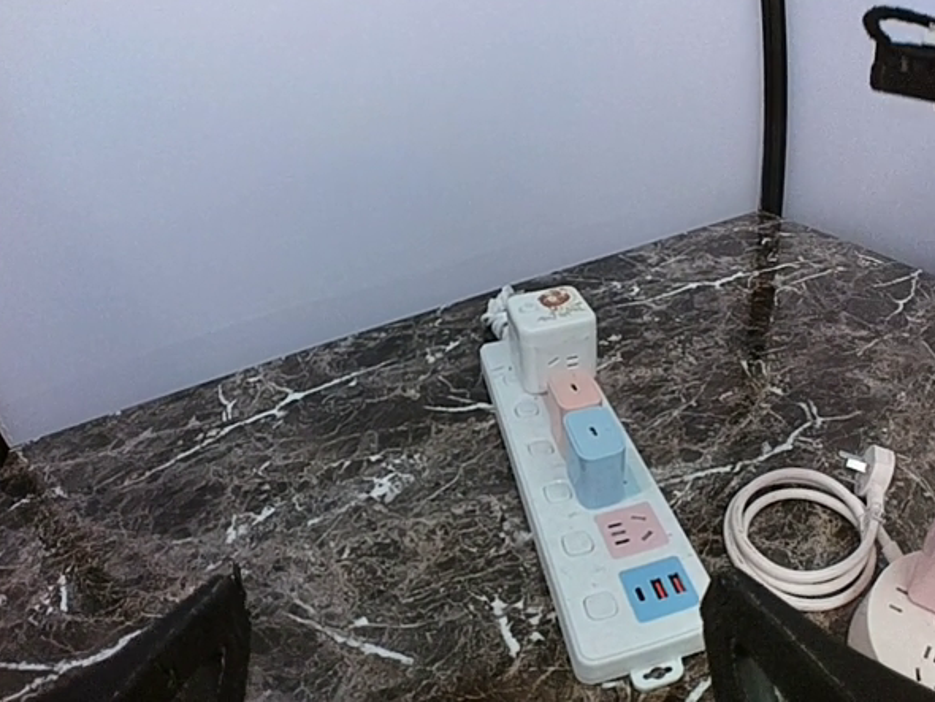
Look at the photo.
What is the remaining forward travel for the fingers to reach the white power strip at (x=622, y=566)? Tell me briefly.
Around 4.7 inches to go.
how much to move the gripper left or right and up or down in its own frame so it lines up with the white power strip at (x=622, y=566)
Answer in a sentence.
It's 3.0 inches to the right and 5.2 inches down in the gripper's frame.
